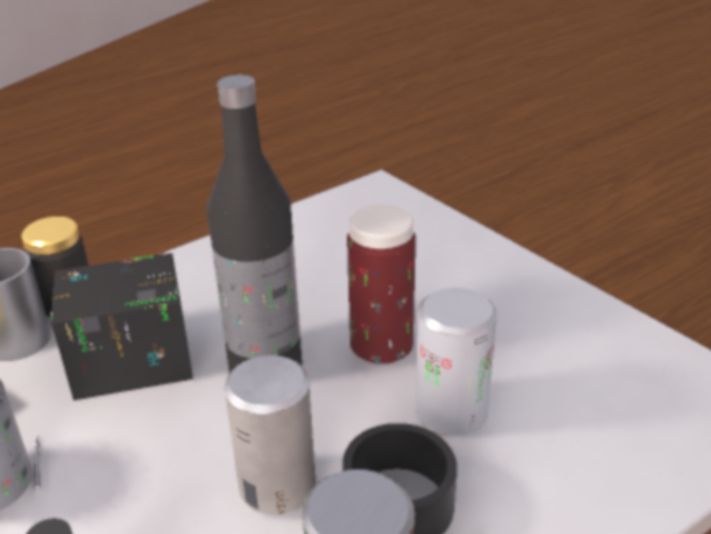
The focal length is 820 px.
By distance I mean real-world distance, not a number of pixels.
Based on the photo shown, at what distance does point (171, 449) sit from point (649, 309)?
1.531 metres

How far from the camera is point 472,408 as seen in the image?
0.730 meters

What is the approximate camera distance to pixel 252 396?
61.7cm

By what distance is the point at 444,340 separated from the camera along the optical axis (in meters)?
0.689

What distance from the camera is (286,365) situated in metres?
0.647

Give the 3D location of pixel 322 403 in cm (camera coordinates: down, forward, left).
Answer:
(13.1, 78.7, 3.2)

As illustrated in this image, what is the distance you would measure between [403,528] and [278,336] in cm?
28.4

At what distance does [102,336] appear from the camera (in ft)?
2.497

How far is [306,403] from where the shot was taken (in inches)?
24.82

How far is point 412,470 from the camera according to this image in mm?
714

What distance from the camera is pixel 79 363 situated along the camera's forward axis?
771 mm

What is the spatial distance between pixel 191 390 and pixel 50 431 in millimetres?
138

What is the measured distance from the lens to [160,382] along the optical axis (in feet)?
2.649

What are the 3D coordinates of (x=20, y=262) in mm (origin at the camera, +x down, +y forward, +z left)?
(-5, 854, 356)

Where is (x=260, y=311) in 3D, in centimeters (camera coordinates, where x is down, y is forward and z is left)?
(4.1, 75.2, 8.7)
